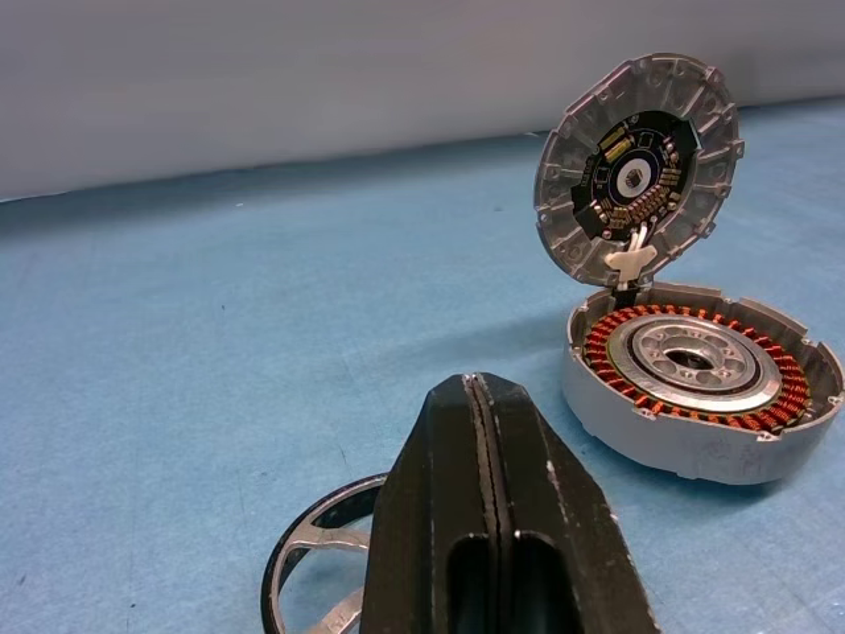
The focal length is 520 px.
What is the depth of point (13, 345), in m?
0.226
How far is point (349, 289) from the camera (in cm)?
27.1
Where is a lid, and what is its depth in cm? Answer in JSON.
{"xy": [638, 161], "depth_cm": 18.4}
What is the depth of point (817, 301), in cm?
26.2
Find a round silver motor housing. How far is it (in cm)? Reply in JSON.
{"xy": [688, 448], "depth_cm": 14.9}
